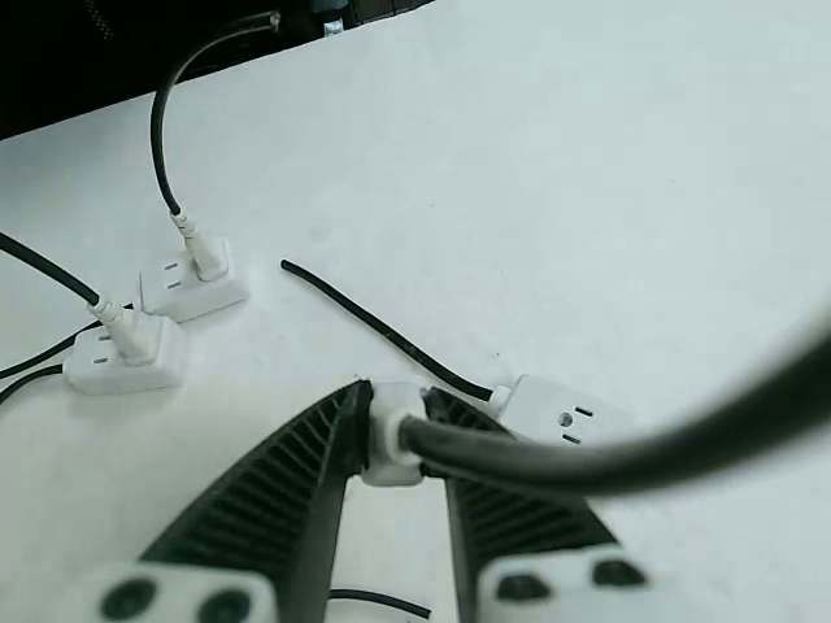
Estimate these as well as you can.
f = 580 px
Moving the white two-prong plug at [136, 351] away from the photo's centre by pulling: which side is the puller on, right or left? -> Left.
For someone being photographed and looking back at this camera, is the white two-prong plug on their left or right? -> Right.
